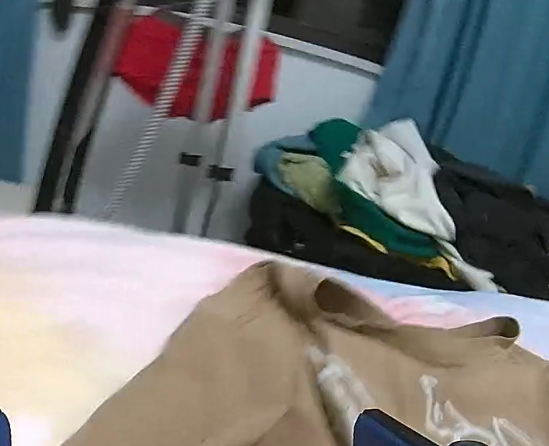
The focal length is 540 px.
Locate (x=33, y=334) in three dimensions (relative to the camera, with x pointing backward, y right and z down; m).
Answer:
(-0.304, -0.148, 0.067)

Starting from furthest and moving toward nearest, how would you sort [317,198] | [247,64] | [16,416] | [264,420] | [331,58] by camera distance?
[331,58]
[317,198]
[247,64]
[264,420]
[16,416]

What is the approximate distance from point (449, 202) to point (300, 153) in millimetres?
420

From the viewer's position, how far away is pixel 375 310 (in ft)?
1.380

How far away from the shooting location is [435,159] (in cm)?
142.2

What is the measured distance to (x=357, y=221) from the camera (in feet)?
4.009

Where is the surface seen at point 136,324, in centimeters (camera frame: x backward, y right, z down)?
(-35.0, -9.2, 6.8)

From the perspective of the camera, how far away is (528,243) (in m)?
1.262

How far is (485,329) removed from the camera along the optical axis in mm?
483

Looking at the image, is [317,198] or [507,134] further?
[507,134]

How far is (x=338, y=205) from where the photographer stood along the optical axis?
50.01 inches

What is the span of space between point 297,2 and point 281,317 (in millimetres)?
1460

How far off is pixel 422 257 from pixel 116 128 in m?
0.891

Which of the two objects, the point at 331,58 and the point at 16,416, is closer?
the point at 16,416

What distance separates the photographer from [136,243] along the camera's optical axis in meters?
0.434

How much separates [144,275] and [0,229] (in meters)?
0.124

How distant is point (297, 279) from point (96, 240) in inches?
6.42

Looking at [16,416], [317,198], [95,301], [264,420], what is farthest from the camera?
[317,198]

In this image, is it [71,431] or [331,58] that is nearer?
[71,431]

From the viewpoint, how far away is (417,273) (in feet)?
3.891

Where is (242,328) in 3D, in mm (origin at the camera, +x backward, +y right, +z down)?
(-361, -21, 71)

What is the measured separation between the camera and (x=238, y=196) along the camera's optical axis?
62.82 inches

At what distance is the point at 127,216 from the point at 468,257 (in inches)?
37.78
